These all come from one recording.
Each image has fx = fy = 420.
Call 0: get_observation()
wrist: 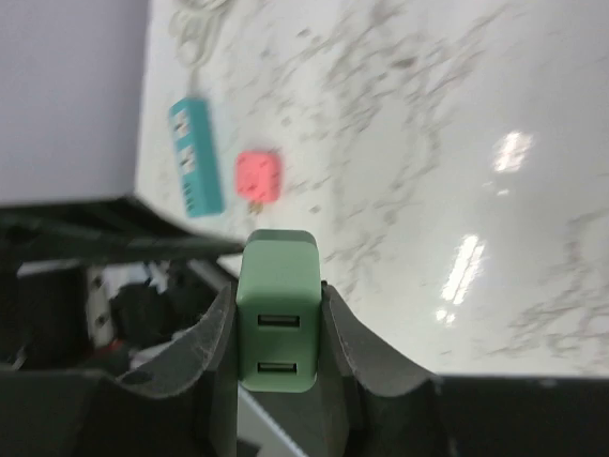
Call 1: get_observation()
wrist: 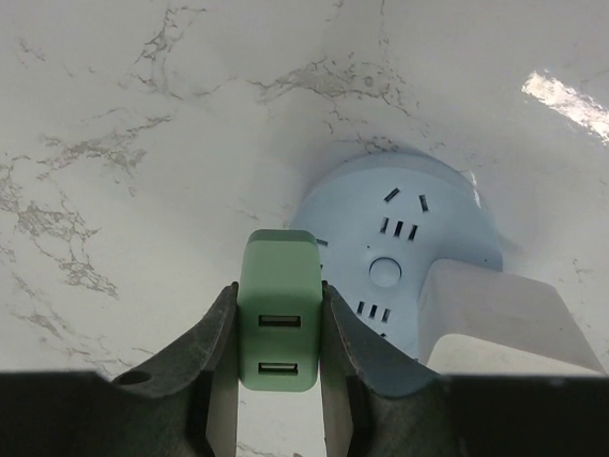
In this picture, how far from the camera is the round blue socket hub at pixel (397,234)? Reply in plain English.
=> The depth of the round blue socket hub at pixel (397,234) is 0.187 m.
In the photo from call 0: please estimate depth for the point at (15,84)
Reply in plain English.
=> The point at (15,84) appears at a camera distance of 0.601 m.
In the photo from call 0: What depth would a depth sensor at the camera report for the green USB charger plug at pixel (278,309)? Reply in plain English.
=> The distance from the camera to the green USB charger plug at pixel (278,309) is 0.119 m.
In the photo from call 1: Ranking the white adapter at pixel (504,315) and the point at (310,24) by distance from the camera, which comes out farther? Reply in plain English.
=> Between the white adapter at pixel (504,315) and the point at (310,24), the more distant from the lens is the point at (310,24).
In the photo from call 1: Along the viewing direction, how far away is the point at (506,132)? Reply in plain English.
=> From where the picture was taken, the point at (506,132) is about 0.187 m away.
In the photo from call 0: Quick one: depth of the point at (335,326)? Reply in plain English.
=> In camera coordinates, the point at (335,326) has a depth of 0.102 m.
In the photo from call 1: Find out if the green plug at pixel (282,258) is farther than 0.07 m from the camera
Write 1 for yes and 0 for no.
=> 1
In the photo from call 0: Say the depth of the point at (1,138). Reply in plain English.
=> From the lens, the point at (1,138) is about 0.616 m away.
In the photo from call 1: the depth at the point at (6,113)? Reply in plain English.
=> The image puts the point at (6,113) at a depth of 0.261 m.
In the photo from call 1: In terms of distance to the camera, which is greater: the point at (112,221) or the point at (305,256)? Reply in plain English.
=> Seen from the camera, of the point at (112,221) and the point at (305,256) the further one is the point at (112,221).
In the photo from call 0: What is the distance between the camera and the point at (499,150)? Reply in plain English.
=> Looking through the camera, the point at (499,150) is about 0.319 m away.
